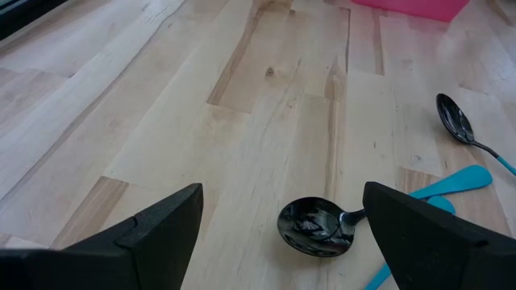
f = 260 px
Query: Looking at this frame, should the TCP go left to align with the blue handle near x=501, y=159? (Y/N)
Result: N
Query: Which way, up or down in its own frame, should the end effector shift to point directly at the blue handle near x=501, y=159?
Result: Down
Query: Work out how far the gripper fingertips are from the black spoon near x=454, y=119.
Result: About 22.5 cm
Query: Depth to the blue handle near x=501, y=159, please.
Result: About 22.9 cm
